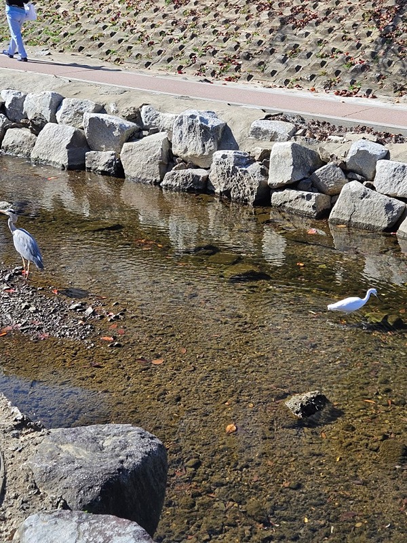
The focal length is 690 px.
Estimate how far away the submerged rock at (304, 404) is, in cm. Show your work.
Opposite edges: (291, 412), (323, 394)
True size ≈ 25.6 cm
Apparent size = √((323 - 291)² + (412 - 394)²) = 37 px
Depth = focal length × true size / apparent size = 690 × 25.6 / 37 = 477.4 cm
